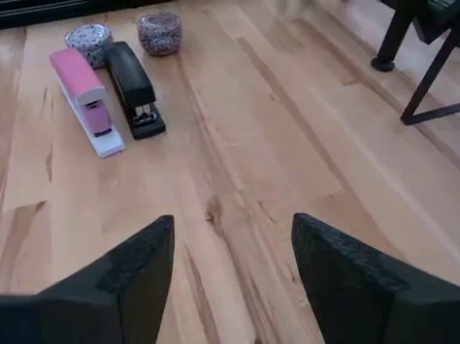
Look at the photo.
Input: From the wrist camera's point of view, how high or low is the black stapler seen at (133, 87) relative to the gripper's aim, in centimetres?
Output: up 2.7 centimeters
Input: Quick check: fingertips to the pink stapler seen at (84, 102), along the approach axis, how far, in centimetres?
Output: about 18.7 centimeters
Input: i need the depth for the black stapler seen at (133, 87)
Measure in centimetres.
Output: about 30.6 centimeters
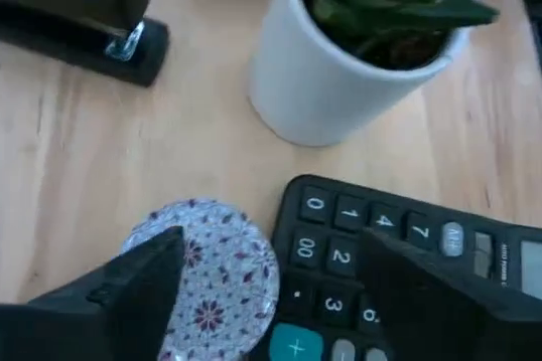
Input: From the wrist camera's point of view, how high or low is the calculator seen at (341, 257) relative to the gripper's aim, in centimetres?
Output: down 2.8 centimeters
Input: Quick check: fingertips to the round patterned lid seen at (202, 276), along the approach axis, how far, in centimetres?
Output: about 1.1 centimeters
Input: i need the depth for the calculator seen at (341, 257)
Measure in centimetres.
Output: about 15.0 centimeters
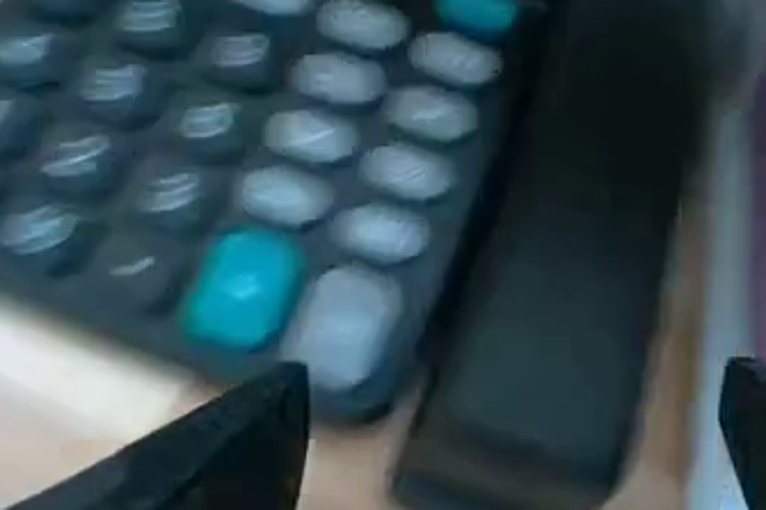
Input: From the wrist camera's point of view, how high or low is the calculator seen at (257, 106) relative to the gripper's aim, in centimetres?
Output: up 3.2 centimeters
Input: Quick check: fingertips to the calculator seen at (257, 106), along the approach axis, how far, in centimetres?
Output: about 5.9 centimeters
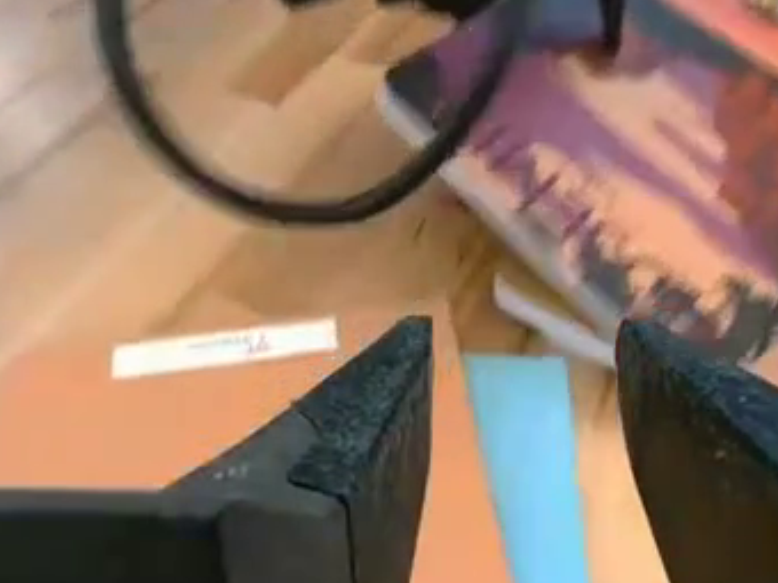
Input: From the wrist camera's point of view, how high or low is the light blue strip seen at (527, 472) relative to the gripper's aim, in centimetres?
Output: down 10.2 centimeters
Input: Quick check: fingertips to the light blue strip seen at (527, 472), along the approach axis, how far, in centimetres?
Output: about 10.2 centimeters
